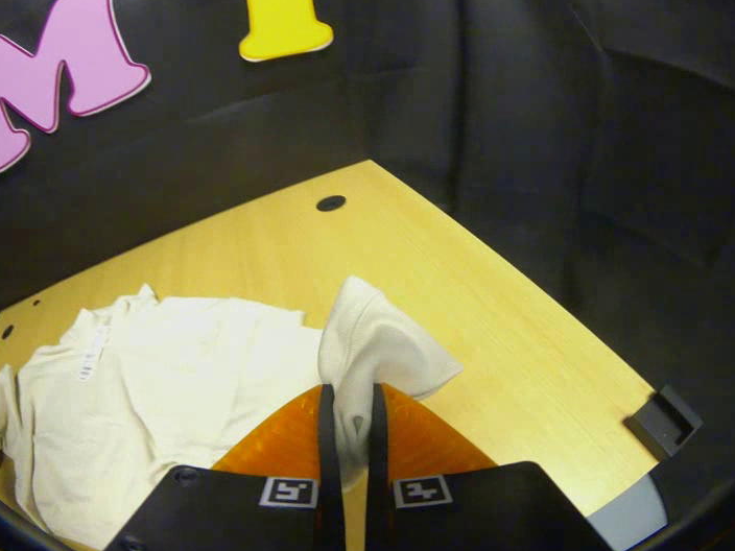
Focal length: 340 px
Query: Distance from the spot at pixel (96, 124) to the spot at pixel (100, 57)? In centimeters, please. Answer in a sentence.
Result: The real-world distance between the spot at pixel (100, 57) and the spot at pixel (96, 124) is approximately 13.6 cm.
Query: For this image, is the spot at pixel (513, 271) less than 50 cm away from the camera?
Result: Yes.
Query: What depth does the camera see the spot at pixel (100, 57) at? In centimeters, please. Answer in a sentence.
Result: The camera depth at the spot at pixel (100, 57) is 28.3 cm.
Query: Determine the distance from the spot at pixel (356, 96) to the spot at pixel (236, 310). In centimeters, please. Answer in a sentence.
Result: Measured in 3D, the distance from the spot at pixel (356, 96) to the spot at pixel (236, 310) is 50.2 cm.
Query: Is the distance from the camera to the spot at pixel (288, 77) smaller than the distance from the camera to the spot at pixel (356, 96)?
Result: Yes.
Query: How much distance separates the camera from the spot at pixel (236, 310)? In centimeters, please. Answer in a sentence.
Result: From the lens, the spot at pixel (236, 310) is about 35.9 cm away.
